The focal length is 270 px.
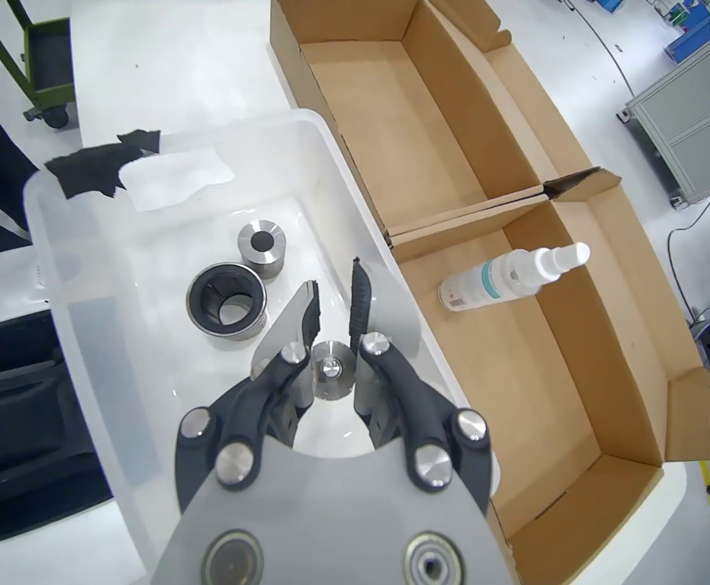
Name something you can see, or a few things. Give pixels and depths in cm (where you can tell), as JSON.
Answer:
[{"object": "white spray bottle", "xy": [511, 276], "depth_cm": 20.1}, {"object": "silver cylinder", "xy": [262, 247], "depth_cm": 21.6}, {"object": "black ring-shaped bearing", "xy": [227, 299]}, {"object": "white paper scrap", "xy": [174, 176], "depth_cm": 20.0}]

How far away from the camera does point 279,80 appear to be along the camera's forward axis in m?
0.32

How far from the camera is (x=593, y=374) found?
0.923 feet

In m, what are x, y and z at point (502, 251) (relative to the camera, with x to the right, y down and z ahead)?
(0.203, -0.041, 0.325)

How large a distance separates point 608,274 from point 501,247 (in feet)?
0.47

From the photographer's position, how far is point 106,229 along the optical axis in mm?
216

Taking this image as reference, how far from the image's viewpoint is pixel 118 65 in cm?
28.2

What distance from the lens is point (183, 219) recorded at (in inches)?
9.95

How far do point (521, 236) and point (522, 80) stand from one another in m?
0.35

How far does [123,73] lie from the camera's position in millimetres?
280

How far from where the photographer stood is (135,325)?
0.22 metres

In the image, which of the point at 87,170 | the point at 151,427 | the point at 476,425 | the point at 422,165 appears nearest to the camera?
the point at 476,425

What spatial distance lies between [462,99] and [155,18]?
40.8cm

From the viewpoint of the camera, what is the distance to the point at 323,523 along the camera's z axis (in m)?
0.05

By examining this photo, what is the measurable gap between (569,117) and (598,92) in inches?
28.17

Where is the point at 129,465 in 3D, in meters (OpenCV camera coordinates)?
(-0.110, 0.095, 0.133)

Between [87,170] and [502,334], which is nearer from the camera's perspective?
[87,170]

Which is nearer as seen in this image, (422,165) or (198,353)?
(198,353)
